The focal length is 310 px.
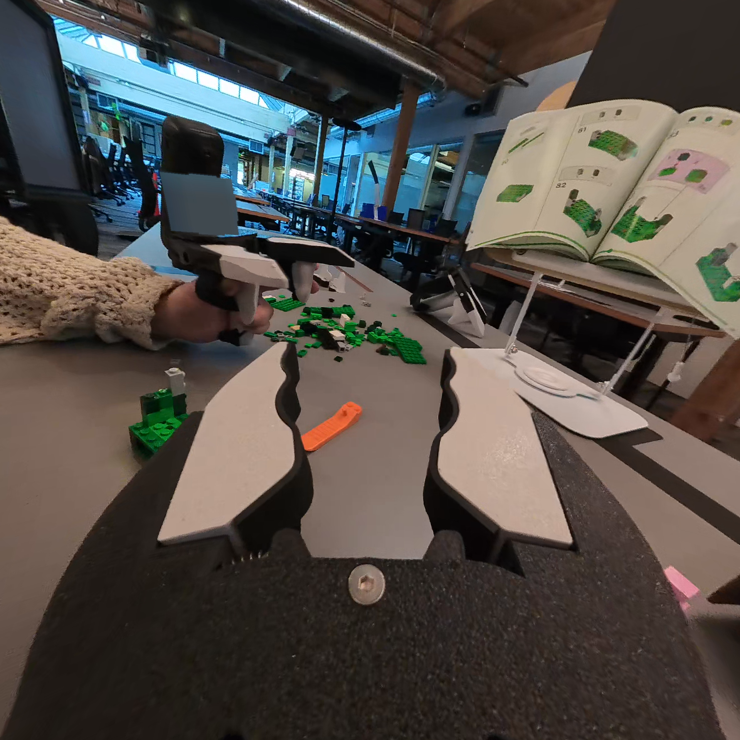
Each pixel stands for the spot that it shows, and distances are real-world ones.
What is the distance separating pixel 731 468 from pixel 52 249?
29.75 inches

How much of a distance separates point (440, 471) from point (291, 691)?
0.150 feet

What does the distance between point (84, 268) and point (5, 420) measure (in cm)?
16.0

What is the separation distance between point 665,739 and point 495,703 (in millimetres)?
19

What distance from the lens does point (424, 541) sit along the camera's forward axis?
189 millimetres

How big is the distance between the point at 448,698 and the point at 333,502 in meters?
0.170

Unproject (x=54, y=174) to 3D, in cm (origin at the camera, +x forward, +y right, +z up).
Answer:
(59.0, -60.0, 37.3)

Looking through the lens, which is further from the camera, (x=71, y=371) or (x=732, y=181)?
(x=732, y=181)

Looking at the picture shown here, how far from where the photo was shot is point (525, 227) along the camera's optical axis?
0.366 m

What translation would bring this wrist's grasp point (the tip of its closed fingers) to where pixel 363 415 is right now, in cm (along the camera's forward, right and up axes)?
(14.8, -0.6, -5.3)

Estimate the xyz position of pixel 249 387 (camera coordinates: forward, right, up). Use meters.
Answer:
(0.098, -0.038, -0.006)

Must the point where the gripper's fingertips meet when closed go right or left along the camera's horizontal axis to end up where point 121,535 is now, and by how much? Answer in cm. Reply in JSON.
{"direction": "left", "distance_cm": 4.7}

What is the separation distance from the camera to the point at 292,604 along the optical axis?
47 mm

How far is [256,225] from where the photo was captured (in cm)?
355.3

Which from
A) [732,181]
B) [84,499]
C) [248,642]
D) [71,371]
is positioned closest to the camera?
[248,642]

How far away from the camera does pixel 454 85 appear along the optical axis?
14.652 ft

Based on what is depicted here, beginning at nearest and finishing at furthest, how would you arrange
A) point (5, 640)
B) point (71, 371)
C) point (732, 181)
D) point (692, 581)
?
point (5, 640) → point (692, 581) → point (71, 371) → point (732, 181)

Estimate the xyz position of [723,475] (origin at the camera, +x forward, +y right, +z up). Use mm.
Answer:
(338, 384, -115)

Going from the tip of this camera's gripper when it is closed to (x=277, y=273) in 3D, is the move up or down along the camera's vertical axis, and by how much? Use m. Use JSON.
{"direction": "up", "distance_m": 0.058}

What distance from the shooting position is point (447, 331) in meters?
0.599

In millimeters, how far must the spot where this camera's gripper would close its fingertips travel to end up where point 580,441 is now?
309

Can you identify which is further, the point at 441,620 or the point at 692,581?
the point at 692,581

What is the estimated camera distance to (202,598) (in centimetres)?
4.7

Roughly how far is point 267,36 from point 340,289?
5.397 metres

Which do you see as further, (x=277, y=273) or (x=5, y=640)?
(x=277, y=273)

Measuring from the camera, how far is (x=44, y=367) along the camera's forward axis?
9.96 inches

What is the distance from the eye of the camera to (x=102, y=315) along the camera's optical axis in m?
0.284
